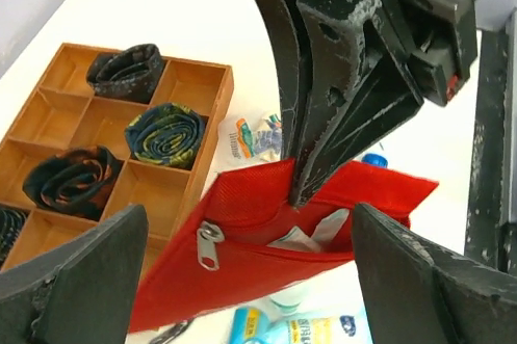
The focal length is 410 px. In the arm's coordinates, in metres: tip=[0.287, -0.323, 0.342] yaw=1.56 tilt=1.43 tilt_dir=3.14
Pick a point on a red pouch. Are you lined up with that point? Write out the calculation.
Red pouch: at (244, 202)
Where the gripper would land, going straight down: (254, 250)
Offset right in the image: about -0.002 m
Offset up in the image: about 0.012 m
Image right, in the arm's axes = (cos(yaw), sin(yaw)) = (cos(1.56), sin(1.56)) = (0.011, 1.000)
Image up, in the arm's axes = (-sin(yaw), cos(yaw)) = (-1.000, 0.011)
Move = offset right * image right + offset up * image up = -0.002 * (0.011, 1.000) + 0.012 * (-1.000, 0.011) = (-0.012, -0.002) m
Goal = tip + move = (0.287, -0.323) + (-0.012, -0.002) = (0.275, -0.325) m
Distance to move = sqrt((-0.012)^2 + (-0.002)^2) = 0.012 m
Lined up (within 0.02 m)? 0.012 < 0.02, so yes
